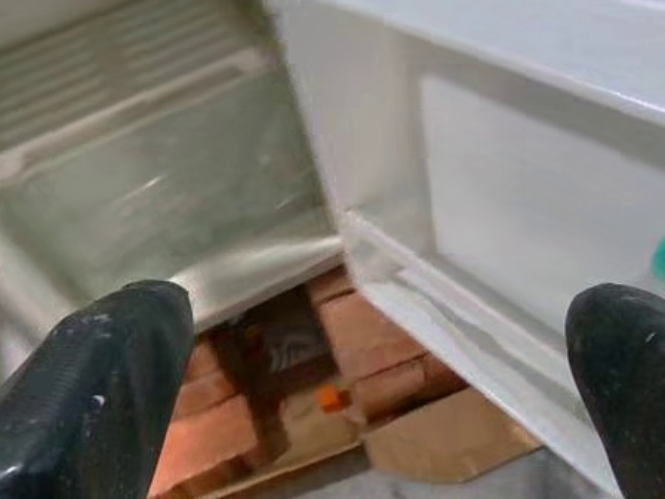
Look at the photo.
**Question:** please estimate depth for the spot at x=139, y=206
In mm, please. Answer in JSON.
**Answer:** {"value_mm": 710}

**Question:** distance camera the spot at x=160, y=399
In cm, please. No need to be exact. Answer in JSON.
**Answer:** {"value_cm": 9}

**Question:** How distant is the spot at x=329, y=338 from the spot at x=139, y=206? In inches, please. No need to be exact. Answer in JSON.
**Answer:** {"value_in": 11}

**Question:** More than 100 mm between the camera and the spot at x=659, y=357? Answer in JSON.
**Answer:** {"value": false}

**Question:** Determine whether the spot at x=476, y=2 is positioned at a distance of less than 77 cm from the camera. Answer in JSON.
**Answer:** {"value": true}

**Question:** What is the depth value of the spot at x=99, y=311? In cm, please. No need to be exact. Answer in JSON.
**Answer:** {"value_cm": 8}

